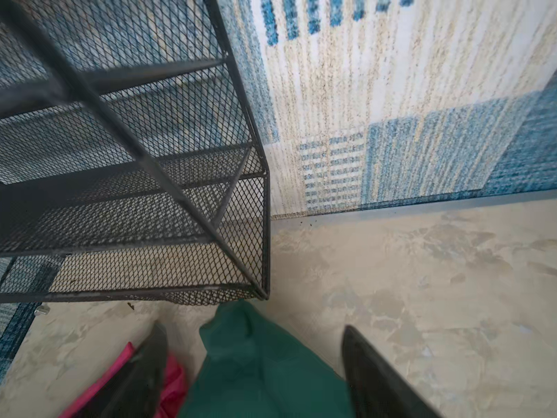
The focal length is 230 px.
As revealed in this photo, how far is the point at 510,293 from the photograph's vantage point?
0.229 m

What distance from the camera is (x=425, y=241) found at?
0.265 metres

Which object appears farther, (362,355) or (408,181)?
(408,181)

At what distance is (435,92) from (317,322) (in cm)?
21.9

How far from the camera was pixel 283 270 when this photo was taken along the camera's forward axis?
27.6 centimetres

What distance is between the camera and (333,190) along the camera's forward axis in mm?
294

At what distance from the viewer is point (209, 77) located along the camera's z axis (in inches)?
7.33

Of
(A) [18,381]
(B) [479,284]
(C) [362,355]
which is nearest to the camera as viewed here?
(C) [362,355]

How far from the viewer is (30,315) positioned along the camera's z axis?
349 mm

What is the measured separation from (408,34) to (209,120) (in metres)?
0.169

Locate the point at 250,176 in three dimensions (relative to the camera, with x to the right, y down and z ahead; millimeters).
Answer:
(-30, -32, 242)

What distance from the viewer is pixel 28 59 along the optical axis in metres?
0.163

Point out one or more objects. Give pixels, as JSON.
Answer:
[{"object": "black metal mesh shelf rack", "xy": [113, 202]}]

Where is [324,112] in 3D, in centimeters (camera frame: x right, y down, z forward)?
(4.1, -8.3, 21.8)

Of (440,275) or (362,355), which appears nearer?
(362,355)

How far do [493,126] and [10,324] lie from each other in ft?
2.167

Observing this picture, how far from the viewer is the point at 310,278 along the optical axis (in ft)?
0.869

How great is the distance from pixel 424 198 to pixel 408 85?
14.8 centimetres
